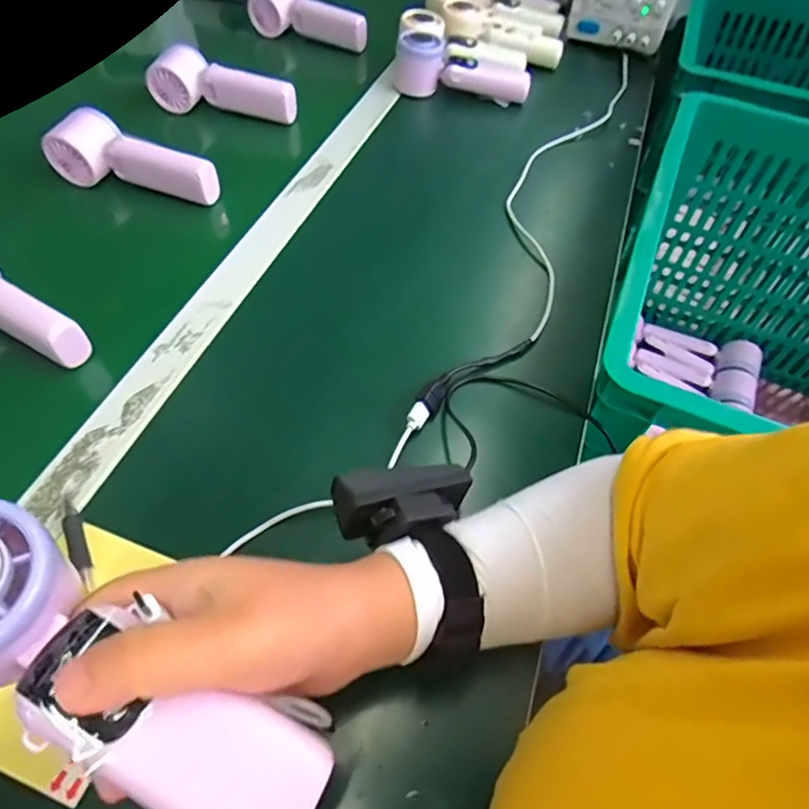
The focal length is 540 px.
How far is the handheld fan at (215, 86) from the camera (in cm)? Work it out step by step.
Edges: (145, 76), (295, 91)
Actual span ~ 17.7 cm
Span in pixels = sqrt((295 - 145)**2 + (91 - 76)**2) = 151 px
Depth = focal length * actual span / span in pixels = 540 * 17.7 / 151 = 63.3 cm
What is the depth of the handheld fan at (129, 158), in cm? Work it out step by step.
Edges: (49, 130), (213, 205)
Actual span ~ 17.6 cm
Span in pixels = sqrt((213 - 49)**2 + (205 - 130)**2) = 180 px
Depth = focal length * actual span / span in pixels = 540 * 17.6 / 180 = 52.8 cm
